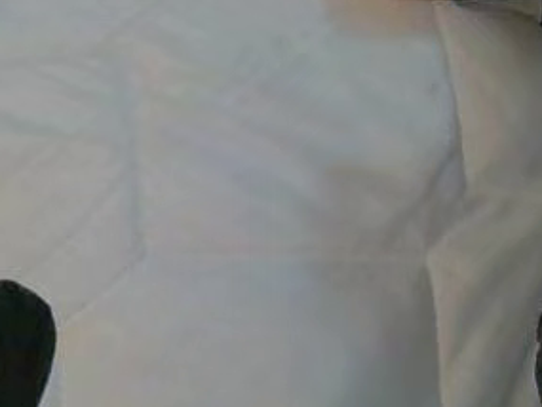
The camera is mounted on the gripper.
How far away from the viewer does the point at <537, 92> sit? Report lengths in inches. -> 11.5 in
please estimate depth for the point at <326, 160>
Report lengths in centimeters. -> 26.3 cm
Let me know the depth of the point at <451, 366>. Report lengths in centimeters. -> 25.7 cm
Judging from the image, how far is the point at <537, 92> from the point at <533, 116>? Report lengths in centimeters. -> 1.0 cm
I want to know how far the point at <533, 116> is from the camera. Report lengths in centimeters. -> 29.1 cm
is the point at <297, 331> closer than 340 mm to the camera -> Yes
